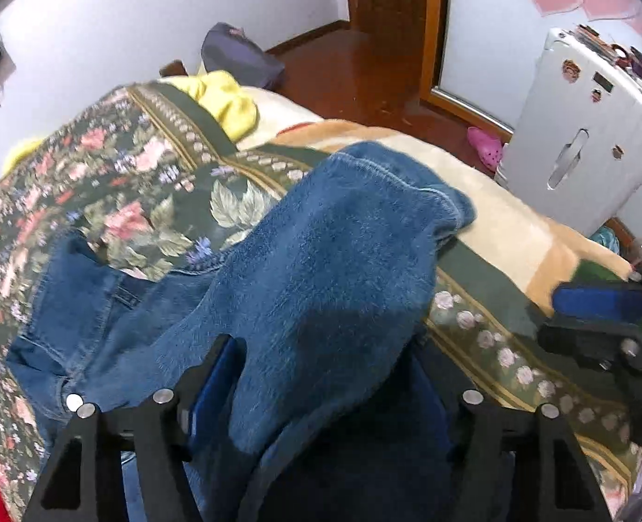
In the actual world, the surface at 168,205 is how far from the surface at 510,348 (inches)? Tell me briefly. Approximately 10.5 in.
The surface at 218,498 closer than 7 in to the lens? Yes
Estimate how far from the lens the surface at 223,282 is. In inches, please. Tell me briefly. 5.3 in from the camera.
